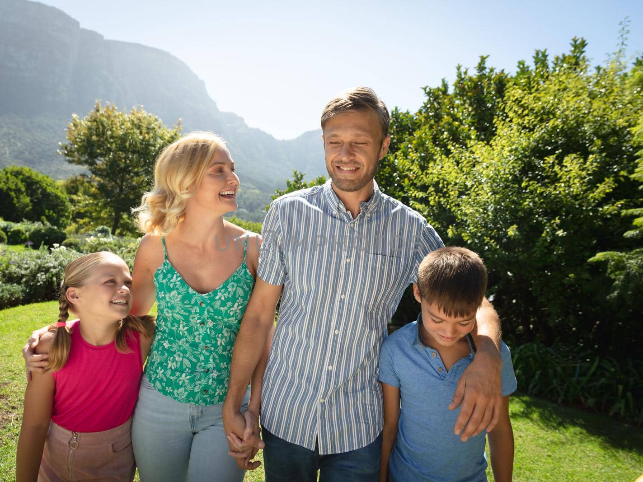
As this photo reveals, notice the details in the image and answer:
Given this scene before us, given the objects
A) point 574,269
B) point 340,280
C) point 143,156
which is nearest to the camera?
point 340,280

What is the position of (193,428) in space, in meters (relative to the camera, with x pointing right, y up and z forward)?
(-0.68, -1.00, 2.03)

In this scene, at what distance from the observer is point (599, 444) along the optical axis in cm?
439

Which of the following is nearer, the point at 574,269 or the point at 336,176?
the point at 336,176

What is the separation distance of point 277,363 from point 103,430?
1.08m

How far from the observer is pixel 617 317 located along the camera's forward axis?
5.95 m

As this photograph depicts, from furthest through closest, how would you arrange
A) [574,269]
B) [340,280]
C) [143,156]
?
[143,156] > [574,269] > [340,280]

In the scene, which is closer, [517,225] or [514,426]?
[514,426]

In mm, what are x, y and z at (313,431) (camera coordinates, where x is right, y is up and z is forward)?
(-39, -908, 1824)

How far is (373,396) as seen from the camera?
1904 millimetres

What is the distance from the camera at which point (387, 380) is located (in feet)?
6.29

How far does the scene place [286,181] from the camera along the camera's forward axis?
25.3 feet

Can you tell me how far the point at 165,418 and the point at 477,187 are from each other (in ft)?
18.6

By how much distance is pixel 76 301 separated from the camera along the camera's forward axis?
2185 millimetres

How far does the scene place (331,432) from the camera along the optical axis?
182cm

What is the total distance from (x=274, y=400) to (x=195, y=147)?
1453 mm

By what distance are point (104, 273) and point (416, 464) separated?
1.96m

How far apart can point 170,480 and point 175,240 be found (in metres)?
1.31

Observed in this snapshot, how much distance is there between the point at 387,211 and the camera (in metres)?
2.01

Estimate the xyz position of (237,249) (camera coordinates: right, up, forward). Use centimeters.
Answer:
(-52, -5, 234)

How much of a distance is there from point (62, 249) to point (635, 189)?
43.5 feet

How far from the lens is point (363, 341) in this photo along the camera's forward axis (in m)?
1.89

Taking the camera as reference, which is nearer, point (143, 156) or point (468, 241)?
point (468, 241)
